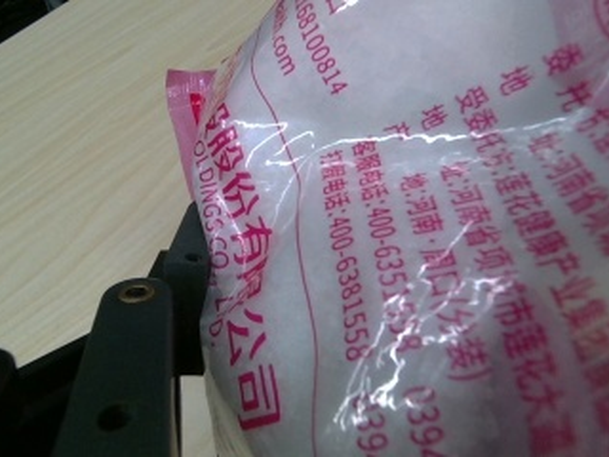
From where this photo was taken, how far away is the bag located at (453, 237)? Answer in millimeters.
About 65 mm.
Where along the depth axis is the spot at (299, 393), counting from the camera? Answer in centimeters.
That's 6.0 cm.
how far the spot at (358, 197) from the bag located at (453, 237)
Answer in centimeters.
They're about 1.7 cm apart.
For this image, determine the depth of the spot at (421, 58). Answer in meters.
I'd estimate 0.074 m.
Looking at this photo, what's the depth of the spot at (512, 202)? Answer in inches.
2.6 in, roughly.
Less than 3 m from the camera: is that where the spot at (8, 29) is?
Yes.
